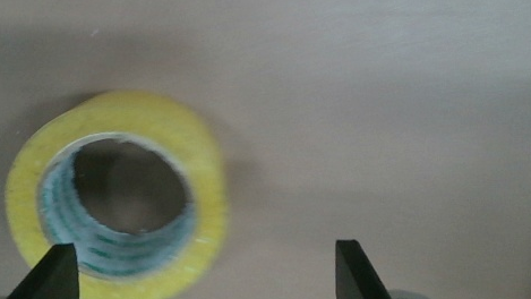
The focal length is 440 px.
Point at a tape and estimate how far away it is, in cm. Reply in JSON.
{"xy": [128, 270], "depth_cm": 23.1}
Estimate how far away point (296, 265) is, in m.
0.273
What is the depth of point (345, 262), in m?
0.134
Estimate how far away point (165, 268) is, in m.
0.221
